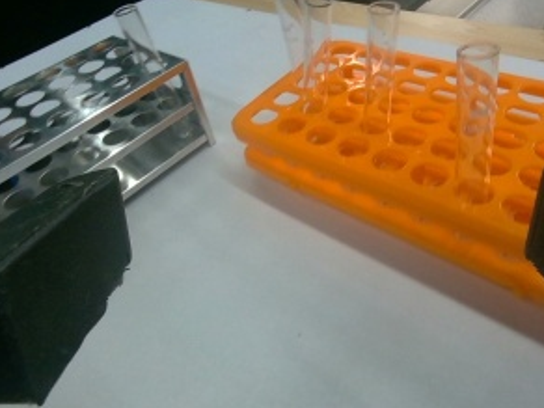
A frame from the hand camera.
How far should the jaws open to grab the test tube at x=477, y=54, in mm? Leave out the unit.
Answer:
14
Which one's nearer, the orange rack or the test tube at x=477, y=54?
Answer:
test tube
